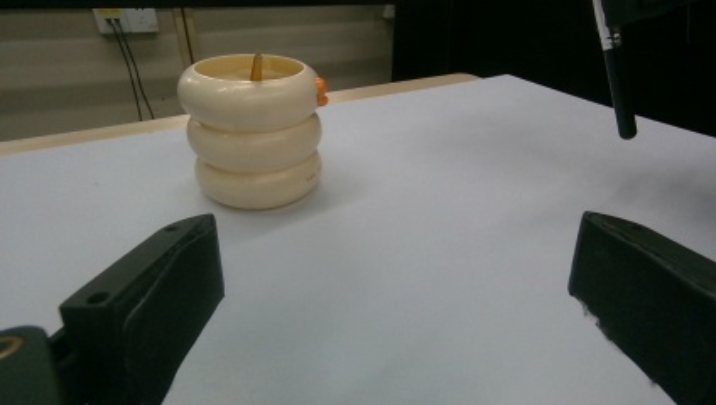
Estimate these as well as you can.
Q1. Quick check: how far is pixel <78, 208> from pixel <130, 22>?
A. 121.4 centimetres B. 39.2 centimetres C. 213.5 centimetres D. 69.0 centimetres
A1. A

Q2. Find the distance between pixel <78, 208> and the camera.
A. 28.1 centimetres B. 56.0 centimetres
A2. A

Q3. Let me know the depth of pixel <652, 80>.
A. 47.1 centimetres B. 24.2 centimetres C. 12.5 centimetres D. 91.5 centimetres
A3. D

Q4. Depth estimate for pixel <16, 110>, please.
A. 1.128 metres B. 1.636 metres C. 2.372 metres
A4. A

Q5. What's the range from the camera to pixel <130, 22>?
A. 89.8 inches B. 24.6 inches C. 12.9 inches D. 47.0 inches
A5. D

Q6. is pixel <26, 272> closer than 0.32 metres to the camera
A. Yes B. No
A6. A

